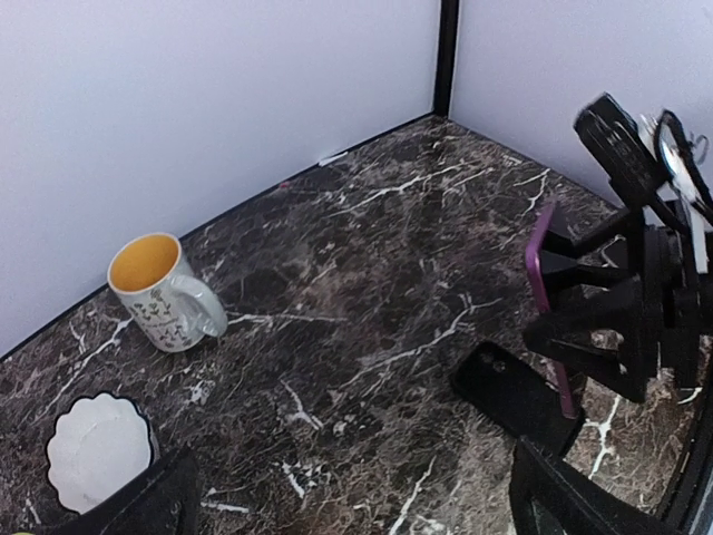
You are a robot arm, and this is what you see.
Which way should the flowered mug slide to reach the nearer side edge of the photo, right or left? Left
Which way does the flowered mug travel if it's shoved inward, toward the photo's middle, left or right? Right
